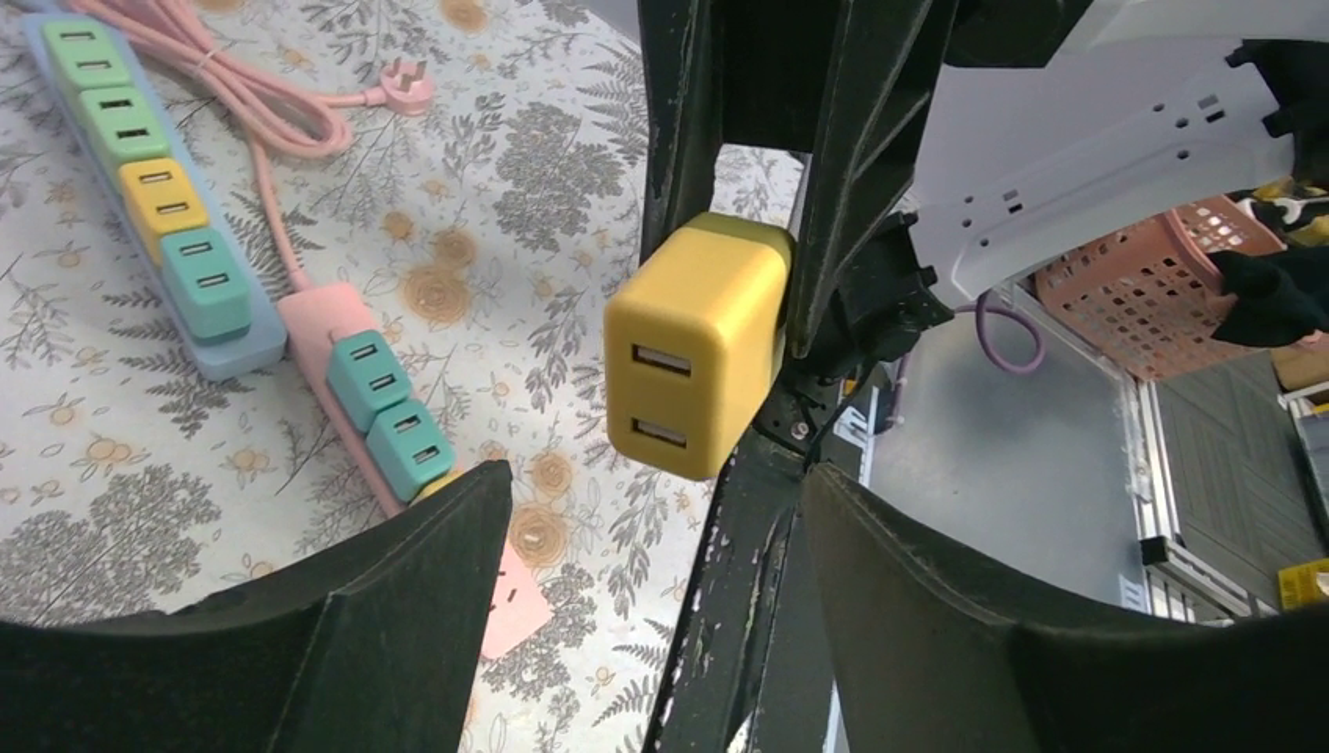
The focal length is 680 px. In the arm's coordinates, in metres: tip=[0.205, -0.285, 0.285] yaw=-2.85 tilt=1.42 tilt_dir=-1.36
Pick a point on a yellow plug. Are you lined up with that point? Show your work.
Yellow plug: pixel (695, 344)
Going straight down, the gripper lands at: (658, 468)
Error right in the picture ≈ -0.013 m (as if seen from straight overhead; perspective puts the point's pixel right of the landing spot)
Error up in the picture ≈ 0.007 m
Picture right, in the arm's axes = (cos(yaw), sin(yaw)) = (cos(-2.85), sin(-2.85)) = (-0.958, -0.287)
Picture up, in the arm's axes = (-sin(yaw), cos(yaw)) = (0.287, -0.958)
Move = error right × picture right + error up × picture up = -0.013 × (-0.958, -0.287) + 0.007 × (0.287, -0.958) = (0.014, -0.003) m
New position = tip + move = (0.205, -0.285) + (0.014, -0.003) = (0.219, -0.288) m
Length of the move = √(0.014² + (-0.003)²) = 0.014 m
Lined up (within 0.02 m)? 0.014 < 0.02, so yes
